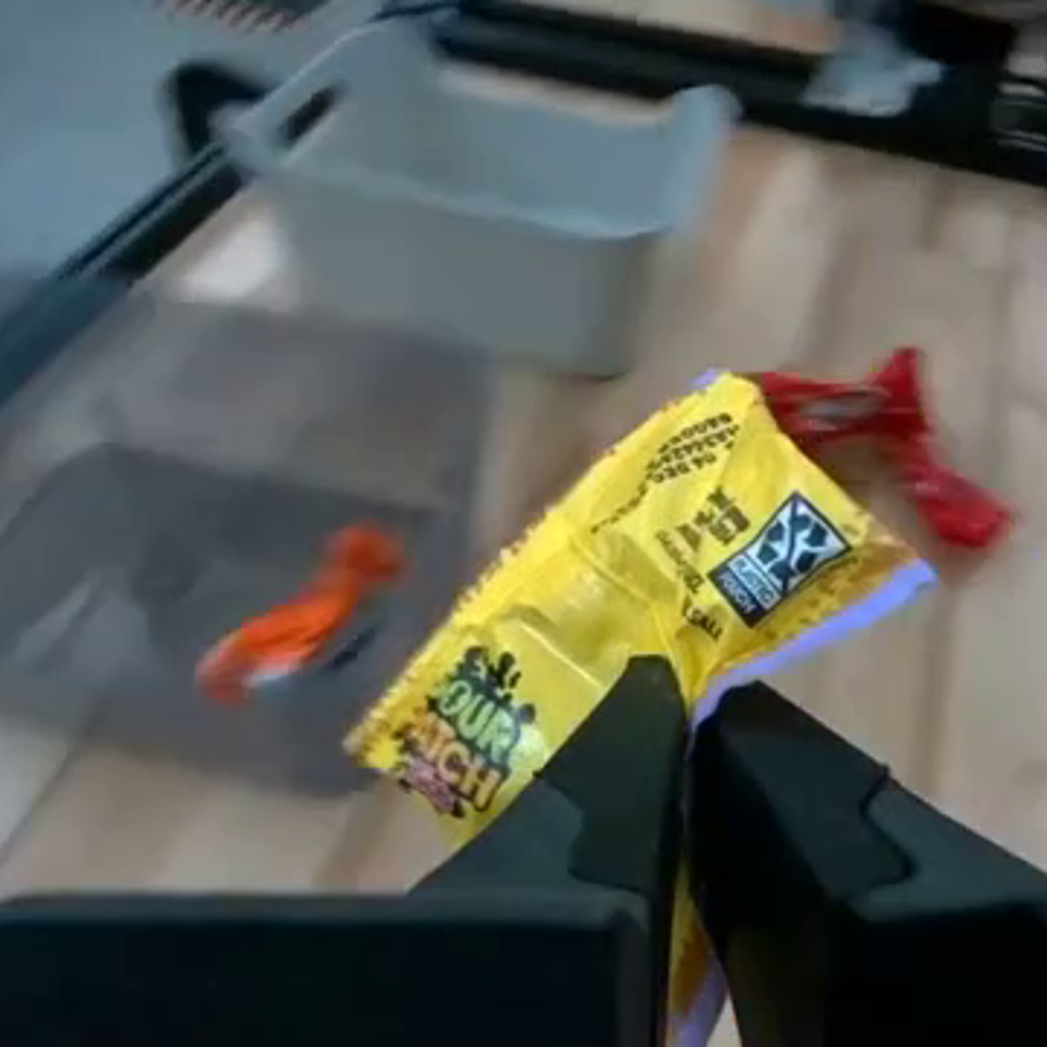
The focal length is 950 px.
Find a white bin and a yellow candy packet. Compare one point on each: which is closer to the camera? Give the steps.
White bin: pixel (484, 213), depth ~ 36.8 cm
Yellow candy packet: pixel (702, 556), depth ~ 11.3 cm
Depths: 11.3 < 36.8
Closer to the camera: yellow candy packet
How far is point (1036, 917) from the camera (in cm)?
3.7
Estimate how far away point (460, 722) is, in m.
0.118
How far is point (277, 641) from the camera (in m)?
0.305
